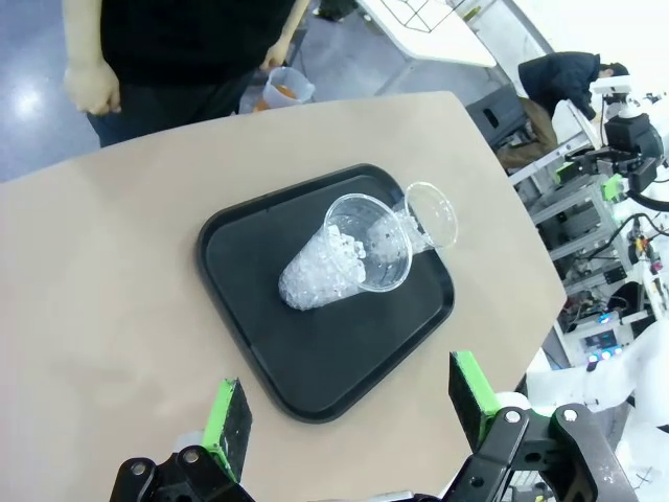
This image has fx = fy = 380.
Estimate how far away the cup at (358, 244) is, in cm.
38.6
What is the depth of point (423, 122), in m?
0.722
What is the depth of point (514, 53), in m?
3.075
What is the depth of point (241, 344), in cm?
37.8
